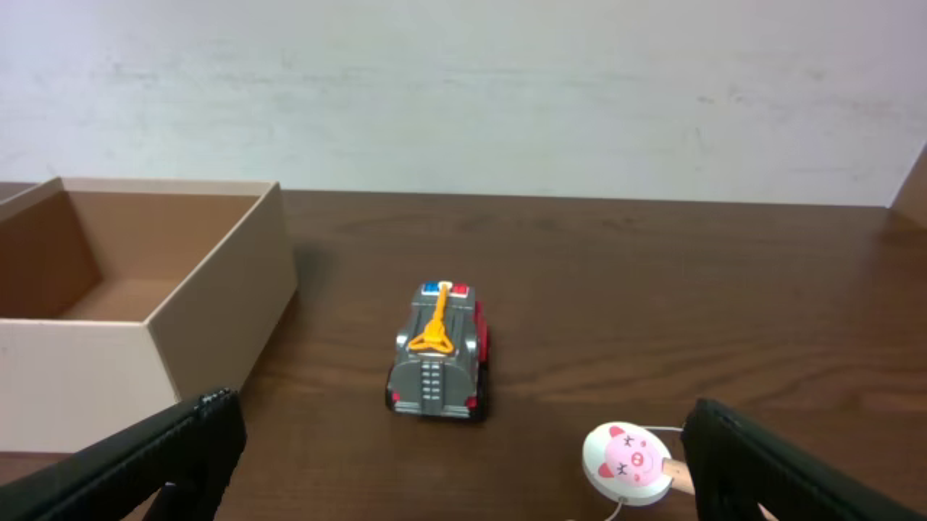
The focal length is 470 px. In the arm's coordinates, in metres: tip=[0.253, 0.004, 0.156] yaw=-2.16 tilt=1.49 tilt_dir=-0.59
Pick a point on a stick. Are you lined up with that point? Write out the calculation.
Stick: pixel (677, 473)
Going straight down, the gripper lands: below the image
Error right in the image ≈ 0.116 m
Error up in the image ≈ 0.102 m
Image right, in the arm's axes = (cos(yaw), sin(yaw)) = (cos(-2.16), sin(-2.16)) = (-0.556, -0.831)
Image up, in the arm's axes = (-sin(yaw), cos(yaw)) = (0.831, -0.556)
Move = error right * image right + error up * image up = 0.116 * (-0.556, -0.831) + 0.102 * (0.831, -0.556) = (0.020, -0.153) m
New position = tip + move = (0.253, 0.004) + (0.020, -0.153) = (0.273, -0.149) m
Length of the move = sqrt(0.020^2 + (-0.153)^2) = 0.154 m
Lined up (within 0.02 m)? 0.154 >= 0.02, so no
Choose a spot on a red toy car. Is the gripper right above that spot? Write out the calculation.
Red toy car: pixel (441, 356)
Going straight down, the gripper lands: below the image
Error right in the image ≈ -0.015 m
Error up in the image ≈ 0.146 m
Image right, in the arm's axes = (cos(yaw), sin(yaw)) = (cos(-2.16), sin(-2.16)) = (-0.556, -0.831)
Image up, in the arm's axes = (-sin(yaw), cos(yaw)) = (0.831, -0.556)
Move = error right * image right + error up * image up = -0.015 * (-0.556, -0.831) + 0.146 * (0.831, -0.556) = (0.130, -0.069) m
New position = tip + move = (0.253, 0.004) + (0.130, -0.069) = (0.383, -0.065) m
Length of the move = sqrt(0.130^2 + (-0.069)^2) = 0.147 m
Lined up (within 0.02 m)? 0.147 >= 0.02, so no
